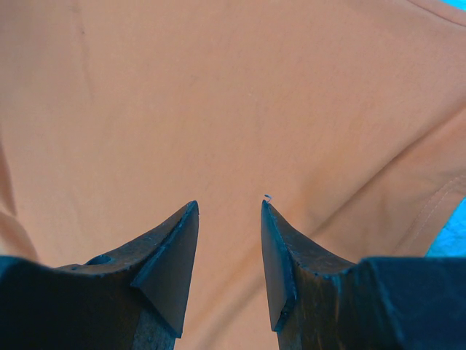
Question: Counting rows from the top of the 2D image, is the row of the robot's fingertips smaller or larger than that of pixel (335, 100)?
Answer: larger

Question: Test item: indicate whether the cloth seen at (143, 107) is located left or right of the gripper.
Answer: left

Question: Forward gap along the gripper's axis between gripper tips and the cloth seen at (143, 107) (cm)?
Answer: 14.0

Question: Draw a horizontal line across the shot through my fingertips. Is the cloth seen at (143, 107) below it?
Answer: no

